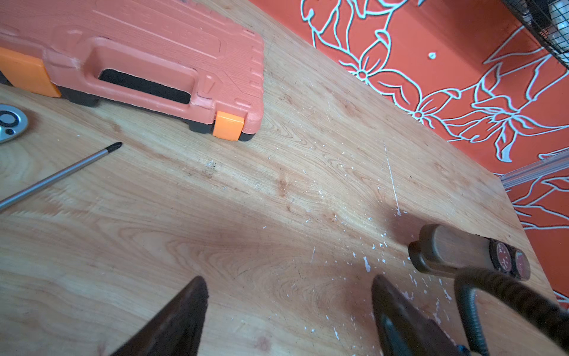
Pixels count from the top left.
Q1. Right or left — which way should the gripper go to back away from the stand near (455, 249)?
A1. left

Q2. Find the stand near (455, 249) in the image. Is the screwdriver near (61, 172) to the right or left of it?
A2. left

Q3. When the stand near (455, 249) is moved over to the screwdriver near (61, 172), does it end up farther from the camera or closer to it?
A3. closer

Q4. Which horizontal direction does the stand near (455, 249) take toward the orange tool case near (138, 55) in this image, right or left?
A4. left

Q5. With a forward move of 7.5 cm, do the fingertips end up beyond where they'd be level with the orange tool case near (138, 55)?
A5. nope

